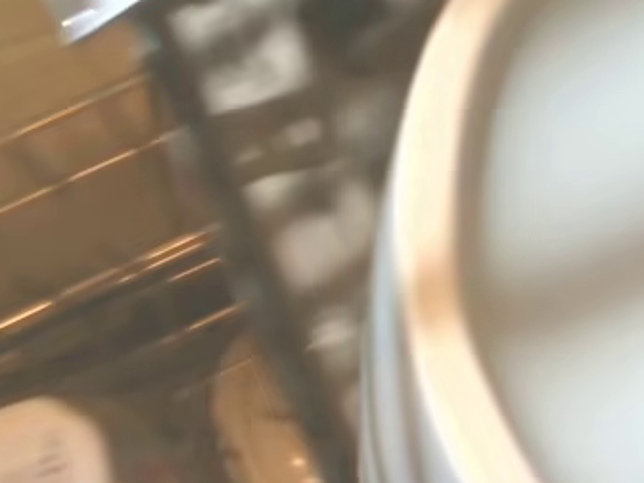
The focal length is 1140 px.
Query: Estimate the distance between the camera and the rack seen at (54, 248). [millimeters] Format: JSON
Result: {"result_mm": 496}
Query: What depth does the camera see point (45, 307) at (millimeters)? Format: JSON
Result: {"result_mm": 531}
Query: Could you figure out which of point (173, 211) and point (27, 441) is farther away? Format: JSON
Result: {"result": "point (173, 211)"}
